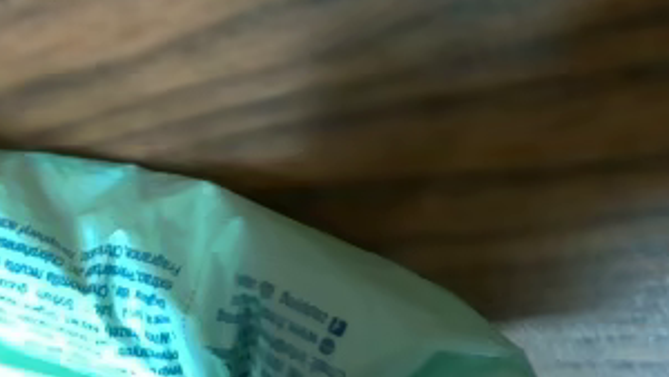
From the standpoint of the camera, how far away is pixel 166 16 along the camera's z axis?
0.09 metres

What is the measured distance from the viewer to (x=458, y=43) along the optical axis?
0.08m

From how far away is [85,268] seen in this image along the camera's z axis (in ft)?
0.35

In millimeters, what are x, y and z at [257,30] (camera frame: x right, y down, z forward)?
(-10, -20, 91)

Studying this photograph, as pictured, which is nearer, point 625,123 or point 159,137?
point 625,123

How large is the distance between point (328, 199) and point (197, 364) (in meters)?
0.03

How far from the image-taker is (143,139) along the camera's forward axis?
0.10 meters

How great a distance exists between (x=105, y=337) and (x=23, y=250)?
0.02 metres

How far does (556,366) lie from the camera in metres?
0.10

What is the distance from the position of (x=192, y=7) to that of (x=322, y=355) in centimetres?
4.7

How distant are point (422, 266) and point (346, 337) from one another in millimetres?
16

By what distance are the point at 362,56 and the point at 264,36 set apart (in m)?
0.01

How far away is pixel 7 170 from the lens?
0.11m

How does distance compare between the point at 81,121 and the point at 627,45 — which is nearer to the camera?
the point at 627,45

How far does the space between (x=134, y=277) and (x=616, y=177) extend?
0.07 metres

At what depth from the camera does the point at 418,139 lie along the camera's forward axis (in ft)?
0.29

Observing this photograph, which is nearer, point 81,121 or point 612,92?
point 612,92

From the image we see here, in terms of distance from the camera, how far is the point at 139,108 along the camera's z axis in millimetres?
101

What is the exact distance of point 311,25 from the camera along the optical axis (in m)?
0.09

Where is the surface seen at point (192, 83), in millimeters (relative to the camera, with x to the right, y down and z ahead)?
(-19, -14, 97)

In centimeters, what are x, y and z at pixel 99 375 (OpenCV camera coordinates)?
(-3.8, 3.0, 11.4)
